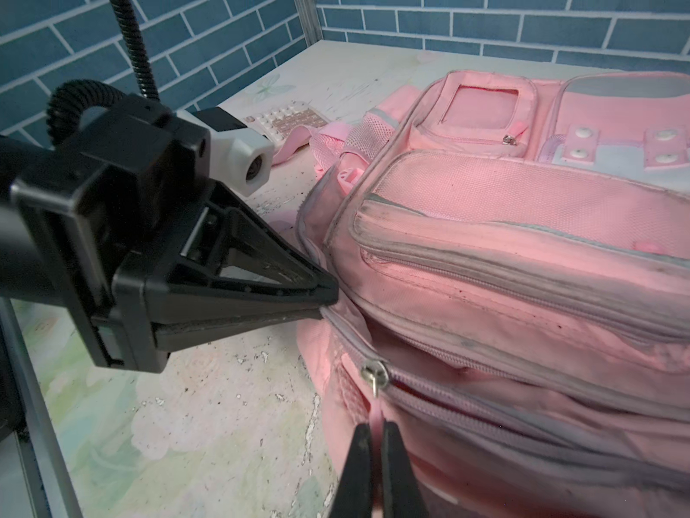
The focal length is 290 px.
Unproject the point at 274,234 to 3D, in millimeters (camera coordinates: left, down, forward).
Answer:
(36, -11, 156)

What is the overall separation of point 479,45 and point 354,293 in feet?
1.84

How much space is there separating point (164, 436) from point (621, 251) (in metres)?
0.34

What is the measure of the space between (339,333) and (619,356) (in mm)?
144

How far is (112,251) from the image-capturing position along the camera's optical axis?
0.11m

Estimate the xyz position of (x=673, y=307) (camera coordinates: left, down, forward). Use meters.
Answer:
(-0.160, 0.022, 0.126)

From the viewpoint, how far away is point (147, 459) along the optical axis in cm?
23.1

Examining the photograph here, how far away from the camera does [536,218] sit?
0.610 ft

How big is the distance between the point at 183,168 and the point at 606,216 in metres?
0.24

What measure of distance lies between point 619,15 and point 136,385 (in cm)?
70.1

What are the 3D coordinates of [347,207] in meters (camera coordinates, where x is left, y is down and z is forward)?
(-0.004, -0.035, 0.219)

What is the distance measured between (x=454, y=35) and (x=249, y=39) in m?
0.44

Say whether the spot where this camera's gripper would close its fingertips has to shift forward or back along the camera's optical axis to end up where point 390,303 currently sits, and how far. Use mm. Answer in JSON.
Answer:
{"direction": "forward", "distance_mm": 82}

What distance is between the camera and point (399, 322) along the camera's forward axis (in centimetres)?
16.3

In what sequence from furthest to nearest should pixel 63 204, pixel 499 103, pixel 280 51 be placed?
pixel 280 51 > pixel 499 103 > pixel 63 204

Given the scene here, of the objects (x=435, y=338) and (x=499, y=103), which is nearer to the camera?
(x=435, y=338)

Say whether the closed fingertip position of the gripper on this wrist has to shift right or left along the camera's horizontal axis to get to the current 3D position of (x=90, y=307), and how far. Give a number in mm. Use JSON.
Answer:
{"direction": "left", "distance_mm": 102}

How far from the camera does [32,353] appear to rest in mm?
332

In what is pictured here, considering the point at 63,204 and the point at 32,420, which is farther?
the point at 32,420

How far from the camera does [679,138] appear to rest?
213 mm

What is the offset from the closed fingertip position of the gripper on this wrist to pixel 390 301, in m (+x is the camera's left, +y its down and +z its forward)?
(-0.020, -0.030, 0.083)

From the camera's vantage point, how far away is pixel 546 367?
137 millimetres

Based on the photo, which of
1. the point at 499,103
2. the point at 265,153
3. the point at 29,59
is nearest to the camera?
the point at 265,153

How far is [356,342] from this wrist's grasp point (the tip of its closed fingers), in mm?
54

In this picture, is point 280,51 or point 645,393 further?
point 280,51

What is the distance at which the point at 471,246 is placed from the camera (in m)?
0.17

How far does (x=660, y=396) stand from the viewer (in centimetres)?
12.1
